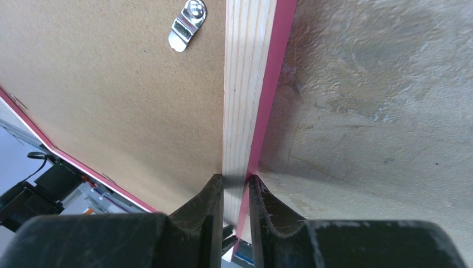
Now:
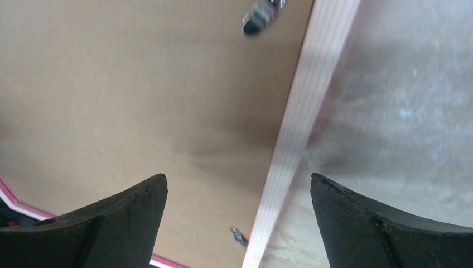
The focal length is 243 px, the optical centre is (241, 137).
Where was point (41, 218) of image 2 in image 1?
[95, 171]
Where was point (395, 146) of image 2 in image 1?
[449, 20]
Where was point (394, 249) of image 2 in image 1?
on the gripper
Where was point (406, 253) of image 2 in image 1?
on the gripper
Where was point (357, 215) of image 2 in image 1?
on the gripper
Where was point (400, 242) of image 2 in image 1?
on the gripper
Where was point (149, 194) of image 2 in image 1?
on the gripper
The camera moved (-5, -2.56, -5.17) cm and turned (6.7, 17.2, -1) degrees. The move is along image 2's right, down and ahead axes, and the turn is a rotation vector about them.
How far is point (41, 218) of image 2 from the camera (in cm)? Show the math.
In image 1: (95, 171)
Lens distortion: small
Corrected for the turn = (95, 171) rotated by (-6.7, -17.2, 1) degrees = (-39, 211)
Shift in x = -39 - 41 = -80 px
Pixels from centre = -39 - 241 = -280 px
Depth = (focal length * move right - pixels from centre * move ahead) / shift = (243 * (-5) - (-280) * (-5.17)) / (-80) = (-1215 - 1447.6) / (-80) = -2662.6 / (-80) = 33.3 cm
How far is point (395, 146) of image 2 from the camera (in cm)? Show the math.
In image 1: (449, 20)
Lens distortion: small
Corrected for the turn = (449, 20) rotated by (-6.7, -17.2, 1) degrees = (342, 72)
Shift in y = 72 - 146 = -74 px
Pixels from centre = 72 - 137 = -65 px
Depth = (focal length * move down - pixels from centre * move ahead) / shift = (243 * (-2.56) - (-65) * (-5.17)) / (-74) = (-622.08 - 336.05) / (-74) = -958.13 / (-74) = 12.9 cm
